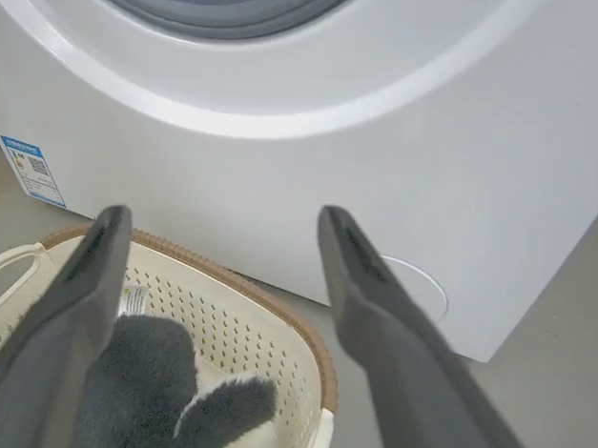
Q: Measure how far the spot at 186,177 and the spot at 41,348 are from each other. I need it in cm. Roughly is fine.
A: About 40 centimeters.
Q: Which is closest to the camera between the spot at 128,139 and the spot at 41,348?
A: The spot at 41,348, I think.
Q: how far away is the spot at 124,60 from the camera in this shot
I need it in cm. Roughly is fine.
A: That's 40 centimeters.
Q: Give me the depth of the spot at 280,396. I need it in cm. Roughly is fine.
A: That's 39 centimeters.
Q: From where this photo was taken, how far away is the spot at 156,434, in cm? Roughly is fine.
A: It's 35 centimeters away.
Q: is the spot at 186,177 further away than 100 centimeters from cam
Write 1 for yes and 0 for no.
A: 0
Q: Tell me the distance from the viewpoint to the spot at 236,361. I need it in cm. Roughly is fine.
A: About 42 centimeters from the camera.
